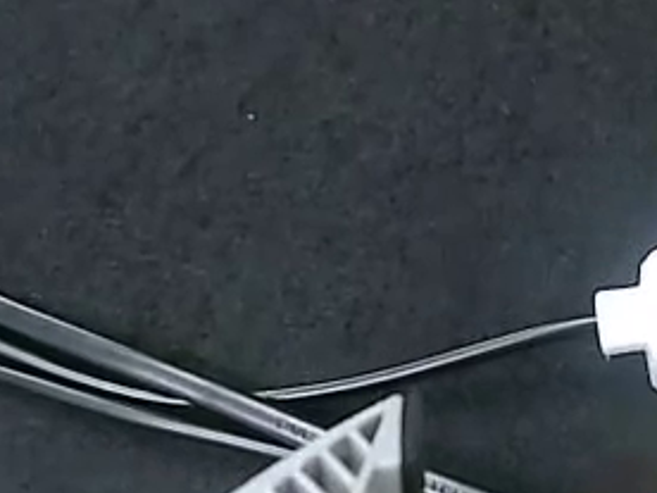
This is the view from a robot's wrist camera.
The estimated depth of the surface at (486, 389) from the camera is 17.8 cm.
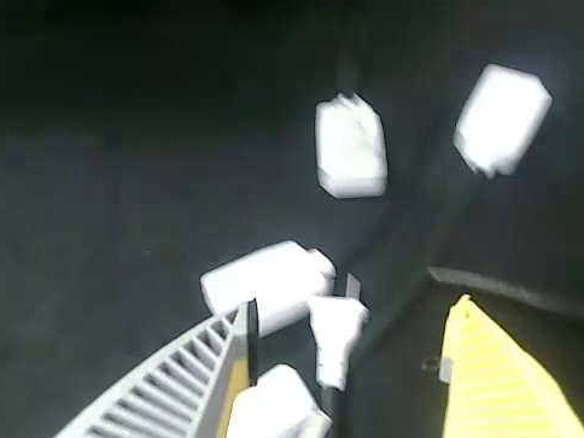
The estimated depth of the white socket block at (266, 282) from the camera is 23.7 cm.
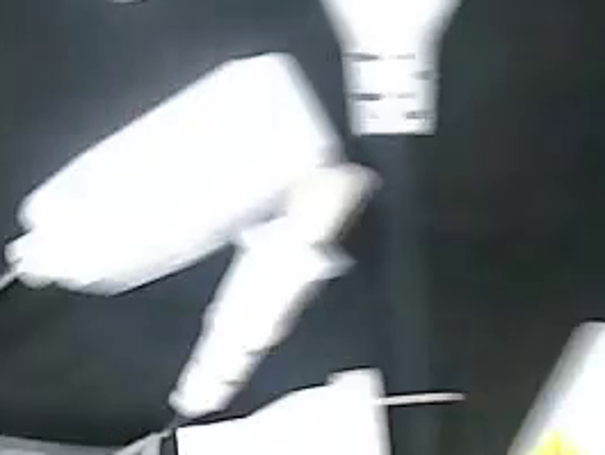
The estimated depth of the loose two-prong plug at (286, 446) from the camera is 18.7 cm.
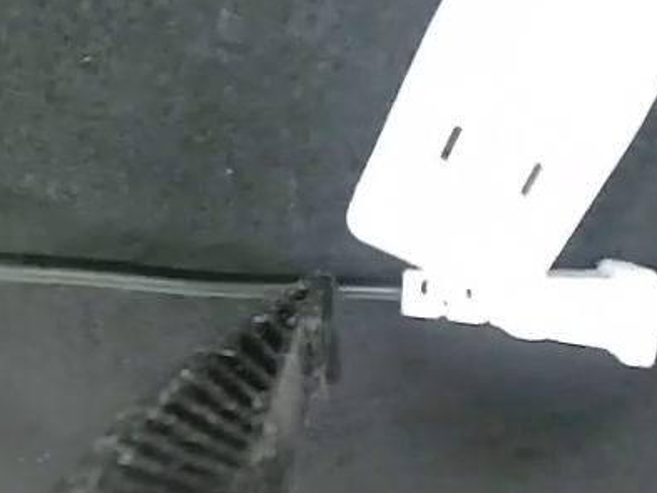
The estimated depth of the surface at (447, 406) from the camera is 15.1 cm.
